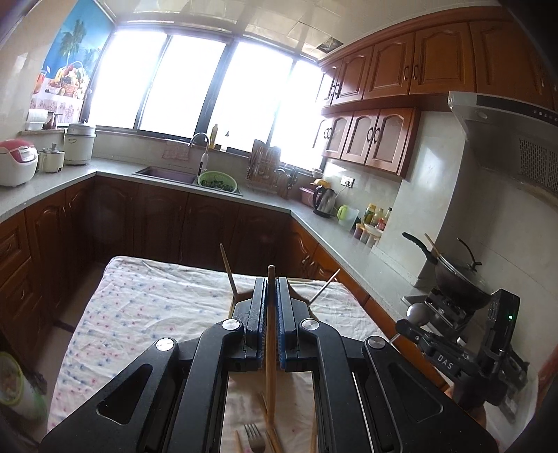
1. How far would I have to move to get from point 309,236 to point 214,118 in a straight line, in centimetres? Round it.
Straight line: 145 centimetres.
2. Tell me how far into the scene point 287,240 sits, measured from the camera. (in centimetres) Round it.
148 centimetres.
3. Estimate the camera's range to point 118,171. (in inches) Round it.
It's roughly 47 inches from the lens.
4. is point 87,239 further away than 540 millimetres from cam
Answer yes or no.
Yes.
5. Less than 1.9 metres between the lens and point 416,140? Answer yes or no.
Yes.
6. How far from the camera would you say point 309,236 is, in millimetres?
Point 309,236 sits about 1235 millimetres away.
